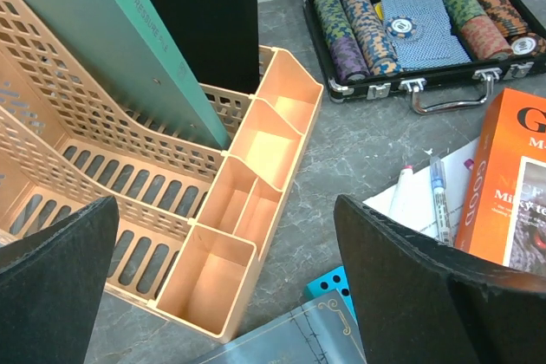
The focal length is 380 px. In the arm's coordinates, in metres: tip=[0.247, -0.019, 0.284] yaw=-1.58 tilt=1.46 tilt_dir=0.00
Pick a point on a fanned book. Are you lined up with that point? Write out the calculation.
Fanned book: at (312, 335)
Going straight down, the gripper lands at: (264, 323)
Error right in the image ≈ 0.045 m
Error up in the image ≈ -0.019 m
Image right, in the arm's axes = (cos(yaw), sin(yaw)) = (cos(-1.58), sin(-1.58)) = (-0.009, -1.000)
Image up, in the arm's axes = (-sin(yaw), cos(yaw)) = (1.000, -0.009)
Move = error right × image right + error up × image up = 0.045 × (-0.009, -1.000) + (-0.019) × (1.000, -0.009) = (-0.019, -0.045) m
Goal = tip + move = (0.247, -0.019) + (-0.019, -0.045) = (0.228, -0.064) m
Distance to move = √((-0.019)² + (-0.045)²) = 0.049 m
Lined up (within 0.02 m)? 0.049 ≥ 0.02, so no
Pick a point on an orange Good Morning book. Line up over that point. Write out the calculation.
Orange Good Morning book: at (526, 216)
Going straight down, the gripper lands at: (264, 323)
Error right in the image ≈ 0.252 m
Error up in the image ≈ 0.074 m
Image right, in the arm's axes = (cos(yaw), sin(yaw)) = (cos(-1.58), sin(-1.58)) = (-0.009, -1.000)
Image up, in the arm's axes = (-sin(yaw), cos(yaw)) = (1.000, -0.009)
Move = error right × image right + error up × image up = 0.252 × (-0.009, -1.000) + 0.074 × (1.000, -0.009) = (0.072, -0.253) m
Goal = tip + move = (0.247, -0.019) + (0.072, -0.253) = (0.319, -0.272) m
Distance to move = √(0.072² + (-0.253)²) = 0.263 m
Lined up already (within 0.02 m)? 0.263 ≥ 0.02, so no
